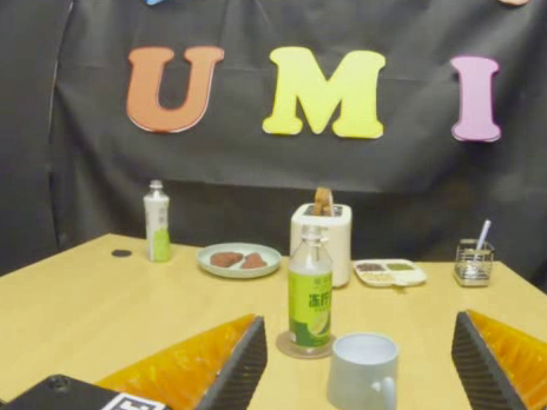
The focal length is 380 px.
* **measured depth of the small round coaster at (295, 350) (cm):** 53.1
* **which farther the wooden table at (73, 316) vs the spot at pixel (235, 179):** spot at pixel (235, 179)
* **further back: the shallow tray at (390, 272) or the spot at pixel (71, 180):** spot at pixel (71, 180)
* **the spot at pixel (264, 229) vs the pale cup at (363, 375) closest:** pale cup at (363, 375)
